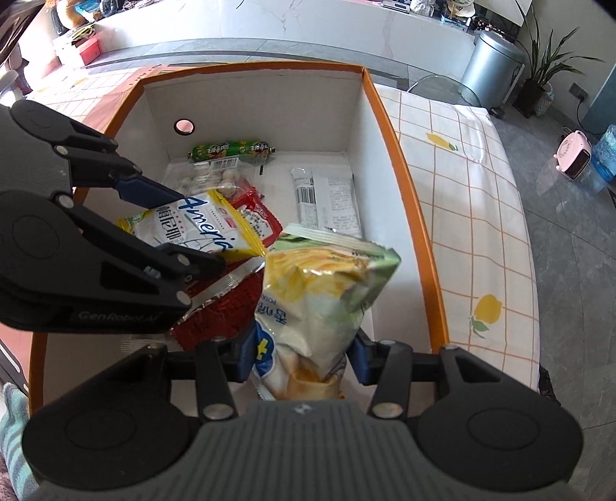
* **the surface at (407, 44) depth estimate:** 44.5 in
* **spatial distance the surface at (407, 44) to the surface at (406, 375):** 65.0 in
* **d(the chip bag at pixel (319, 296), the surface at (238, 27)):** 70.5 in
* **viewer distance to the chip bag at pixel (319, 296):** 4.1 in
* **depth excess of the surface at (544, 220) over the surface at (200, 82):** 24.9 in
